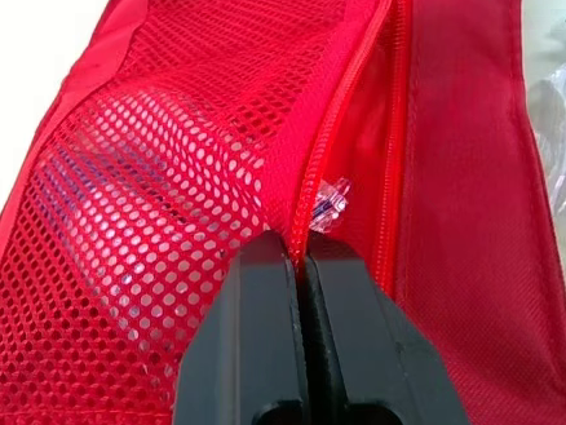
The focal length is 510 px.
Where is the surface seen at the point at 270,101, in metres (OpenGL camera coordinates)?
(-0.004, 0.032, -0.144)

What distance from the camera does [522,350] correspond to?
12.0 centimetres

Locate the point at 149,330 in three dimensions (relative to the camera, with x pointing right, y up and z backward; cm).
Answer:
(-3.0, -2.6, -11.2)

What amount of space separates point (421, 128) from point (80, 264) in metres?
0.098

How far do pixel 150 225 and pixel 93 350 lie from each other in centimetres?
3.3

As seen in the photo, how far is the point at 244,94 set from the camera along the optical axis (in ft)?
0.492

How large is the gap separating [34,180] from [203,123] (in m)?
0.059

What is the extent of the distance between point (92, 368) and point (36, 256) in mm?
41

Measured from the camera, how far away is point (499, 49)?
17.1cm

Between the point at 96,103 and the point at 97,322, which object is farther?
the point at 96,103

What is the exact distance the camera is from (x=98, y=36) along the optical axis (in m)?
0.211

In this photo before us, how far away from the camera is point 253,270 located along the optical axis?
74 millimetres

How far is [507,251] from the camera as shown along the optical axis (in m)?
0.131

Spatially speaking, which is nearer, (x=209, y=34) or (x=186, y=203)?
(x=186, y=203)

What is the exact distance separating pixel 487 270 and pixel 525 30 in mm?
96

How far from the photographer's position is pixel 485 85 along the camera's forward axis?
156mm

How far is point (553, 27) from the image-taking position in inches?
6.95

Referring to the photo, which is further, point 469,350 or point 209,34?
point 209,34

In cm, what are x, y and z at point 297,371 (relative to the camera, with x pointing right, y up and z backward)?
(0.2, -1.9, -6.1)

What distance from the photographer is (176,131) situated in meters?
0.144

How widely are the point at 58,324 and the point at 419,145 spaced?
10.5 cm
